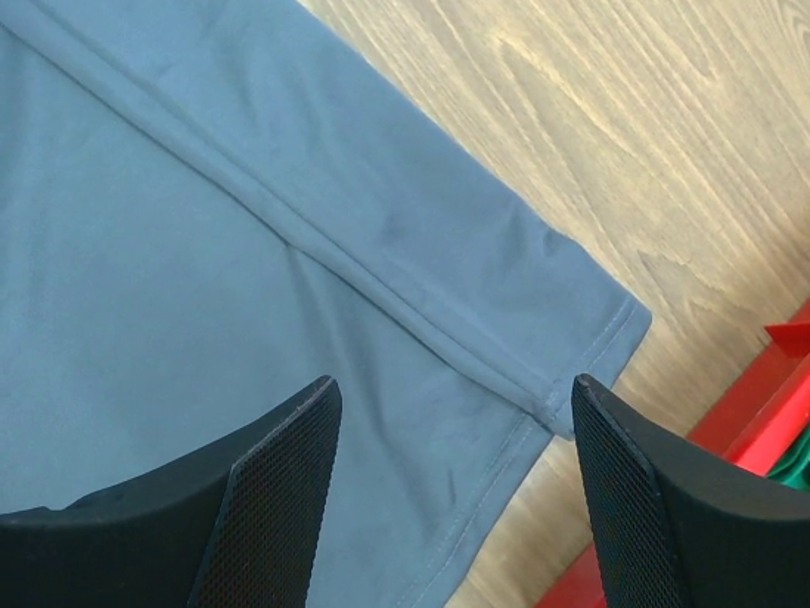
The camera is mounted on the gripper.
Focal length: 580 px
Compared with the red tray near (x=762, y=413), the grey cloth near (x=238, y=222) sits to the left in the photo.
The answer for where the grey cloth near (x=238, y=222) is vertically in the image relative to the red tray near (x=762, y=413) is up.
